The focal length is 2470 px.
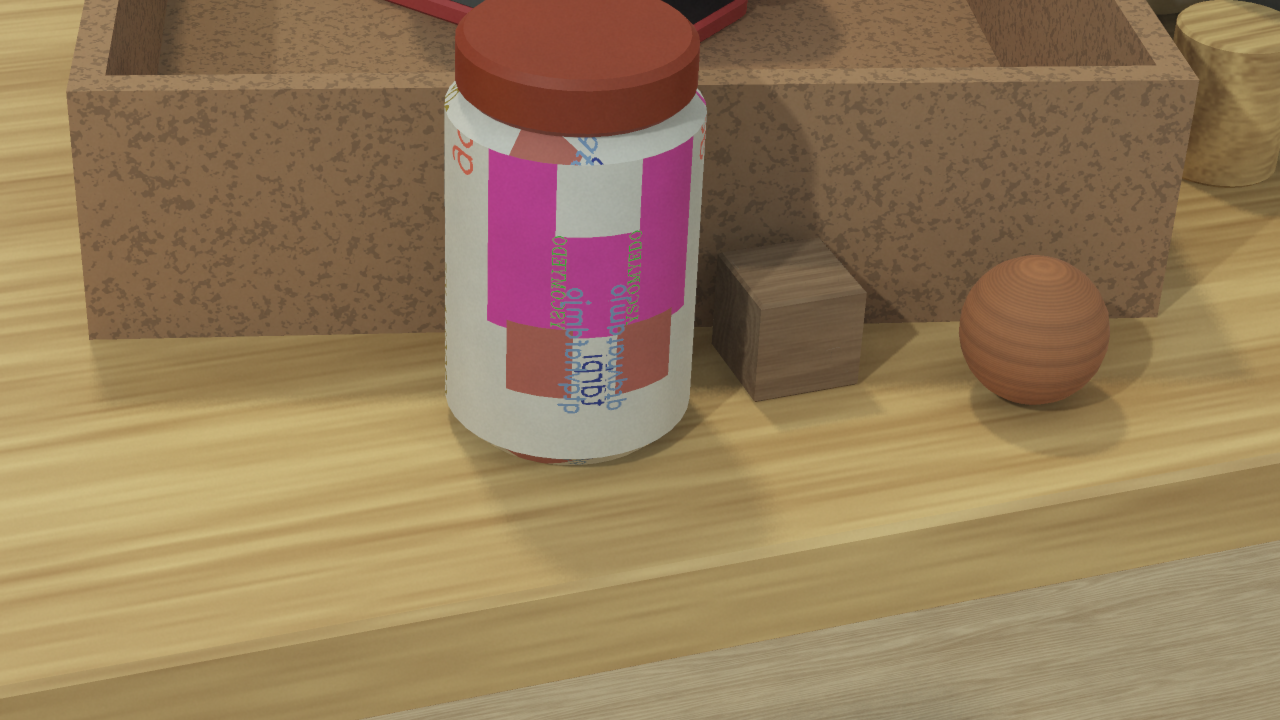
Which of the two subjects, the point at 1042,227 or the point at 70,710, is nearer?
the point at 70,710

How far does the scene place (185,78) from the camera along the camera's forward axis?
0.642 meters

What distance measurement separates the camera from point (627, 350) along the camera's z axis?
61.0cm

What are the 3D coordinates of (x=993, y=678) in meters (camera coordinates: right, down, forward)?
(0.283, 0.255, 1.974)

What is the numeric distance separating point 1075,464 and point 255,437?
8.36 inches

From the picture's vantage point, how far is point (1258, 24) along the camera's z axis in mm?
764

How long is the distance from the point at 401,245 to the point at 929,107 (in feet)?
0.482

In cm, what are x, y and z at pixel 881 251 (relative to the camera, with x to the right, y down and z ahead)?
(6.7, -3.0, 68.4)

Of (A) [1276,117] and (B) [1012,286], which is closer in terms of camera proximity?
(B) [1012,286]

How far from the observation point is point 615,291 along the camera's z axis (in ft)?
1.966

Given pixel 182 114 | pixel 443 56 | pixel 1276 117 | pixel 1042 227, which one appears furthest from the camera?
pixel 443 56

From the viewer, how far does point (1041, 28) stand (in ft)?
2.577

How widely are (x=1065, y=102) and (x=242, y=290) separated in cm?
22.8

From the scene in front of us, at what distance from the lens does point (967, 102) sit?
662 millimetres

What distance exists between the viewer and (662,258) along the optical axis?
0.602 m

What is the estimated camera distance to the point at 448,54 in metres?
0.827

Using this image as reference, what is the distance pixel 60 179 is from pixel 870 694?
1294 mm
